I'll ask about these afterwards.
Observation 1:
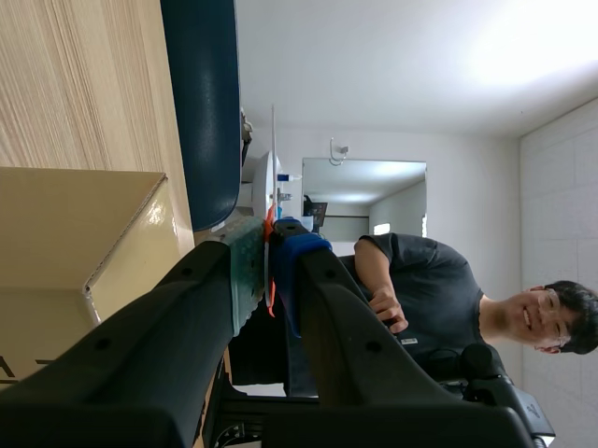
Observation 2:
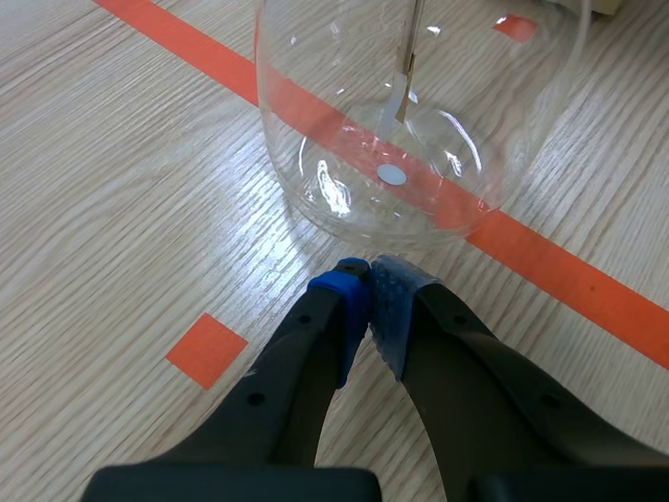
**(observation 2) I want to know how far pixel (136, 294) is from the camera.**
0.15 m.

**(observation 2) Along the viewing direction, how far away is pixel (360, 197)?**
0.16 m.

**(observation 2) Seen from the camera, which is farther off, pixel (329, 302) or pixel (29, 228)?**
Pixel (29, 228).

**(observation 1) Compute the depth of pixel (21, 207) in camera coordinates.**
0.17 m.

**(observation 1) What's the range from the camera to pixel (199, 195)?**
0.60 m.

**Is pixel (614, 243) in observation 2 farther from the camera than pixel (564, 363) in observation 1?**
Nope.

